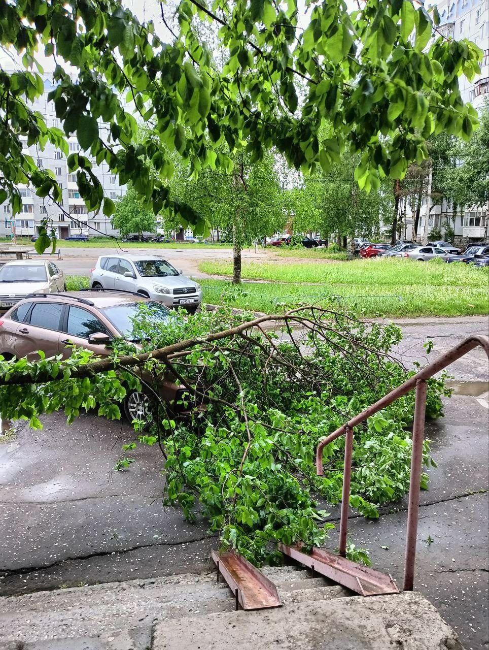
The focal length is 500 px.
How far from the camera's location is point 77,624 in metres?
2.54

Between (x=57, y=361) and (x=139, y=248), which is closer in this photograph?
(x=57, y=361)

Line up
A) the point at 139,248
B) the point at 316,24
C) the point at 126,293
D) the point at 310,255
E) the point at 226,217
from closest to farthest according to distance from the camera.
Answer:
the point at 316,24 → the point at 126,293 → the point at 226,217 → the point at 139,248 → the point at 310,255

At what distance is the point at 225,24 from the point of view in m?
3.43

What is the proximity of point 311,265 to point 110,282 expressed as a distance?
17.9 m

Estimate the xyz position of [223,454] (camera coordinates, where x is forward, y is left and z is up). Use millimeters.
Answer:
(3988, 163, -1026)

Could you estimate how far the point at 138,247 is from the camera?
78.8 ft

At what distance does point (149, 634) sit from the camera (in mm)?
2221

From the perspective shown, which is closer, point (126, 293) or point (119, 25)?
point (119, 25)

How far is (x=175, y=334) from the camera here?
5551 mm

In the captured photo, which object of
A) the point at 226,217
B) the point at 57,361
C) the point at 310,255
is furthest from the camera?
the point at 310,255

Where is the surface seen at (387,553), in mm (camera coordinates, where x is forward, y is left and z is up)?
(4137, -1181, -1884)

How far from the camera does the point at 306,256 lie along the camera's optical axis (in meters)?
41.0

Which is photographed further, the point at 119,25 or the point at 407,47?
the point at 407,47

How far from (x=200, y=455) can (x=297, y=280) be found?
1953 cm

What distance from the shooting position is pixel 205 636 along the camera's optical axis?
6.61ft

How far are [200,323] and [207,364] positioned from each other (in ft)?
3.58

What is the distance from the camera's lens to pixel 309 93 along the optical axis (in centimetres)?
330

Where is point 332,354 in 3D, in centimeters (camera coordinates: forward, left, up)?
(681, -119, -40)

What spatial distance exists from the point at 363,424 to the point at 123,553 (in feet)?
8.91

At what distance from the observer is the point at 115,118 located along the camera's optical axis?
3.56m

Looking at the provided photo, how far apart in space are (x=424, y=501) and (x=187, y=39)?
183 inches

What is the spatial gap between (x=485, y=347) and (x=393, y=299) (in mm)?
16434
